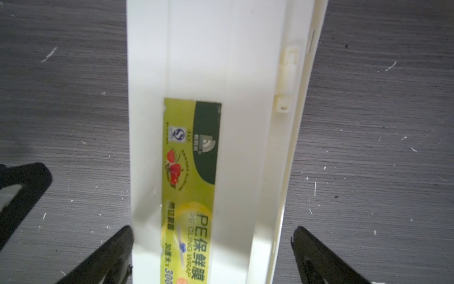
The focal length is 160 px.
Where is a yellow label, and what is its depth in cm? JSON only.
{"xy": [191, 171], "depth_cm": 8.2}
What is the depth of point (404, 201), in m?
0.18
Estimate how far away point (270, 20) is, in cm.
6.2
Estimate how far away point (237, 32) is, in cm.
6.5
